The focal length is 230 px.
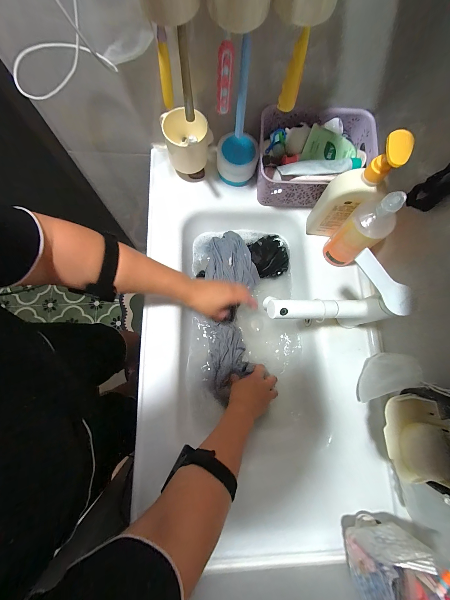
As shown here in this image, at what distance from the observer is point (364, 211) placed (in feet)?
1.26

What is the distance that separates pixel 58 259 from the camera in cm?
27.6

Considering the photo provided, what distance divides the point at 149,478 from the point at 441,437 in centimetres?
44.6

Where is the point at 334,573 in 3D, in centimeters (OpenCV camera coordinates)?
(17.6, 43.9, 37.2)

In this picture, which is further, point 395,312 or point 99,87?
point 99,87

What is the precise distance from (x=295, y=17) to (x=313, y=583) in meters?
0.74

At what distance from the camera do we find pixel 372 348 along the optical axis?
46.7 centimetres

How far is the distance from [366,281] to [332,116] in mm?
355

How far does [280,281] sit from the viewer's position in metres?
0.60

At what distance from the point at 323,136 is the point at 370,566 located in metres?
0.69

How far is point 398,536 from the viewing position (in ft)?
1.12

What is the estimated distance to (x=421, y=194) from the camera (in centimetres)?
36.5

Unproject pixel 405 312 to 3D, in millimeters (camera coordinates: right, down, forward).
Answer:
(245, 17, 314)

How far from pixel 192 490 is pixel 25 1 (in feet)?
2.44

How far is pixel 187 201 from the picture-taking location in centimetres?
53.9

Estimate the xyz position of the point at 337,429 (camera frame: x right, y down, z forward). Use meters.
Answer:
(0.218, 0.252, 0.449)

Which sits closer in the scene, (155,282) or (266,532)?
(155,282)

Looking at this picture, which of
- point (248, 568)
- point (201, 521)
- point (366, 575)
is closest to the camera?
point (201, 521)

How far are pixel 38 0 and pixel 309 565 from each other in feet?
3.24

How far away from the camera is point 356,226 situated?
401 mm

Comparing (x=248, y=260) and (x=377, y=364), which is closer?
(x=377, y=364)

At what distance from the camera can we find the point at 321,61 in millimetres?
499

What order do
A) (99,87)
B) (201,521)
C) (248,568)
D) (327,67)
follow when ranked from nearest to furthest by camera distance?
(201,521) < (248,568) < (99,87) < (327,67)
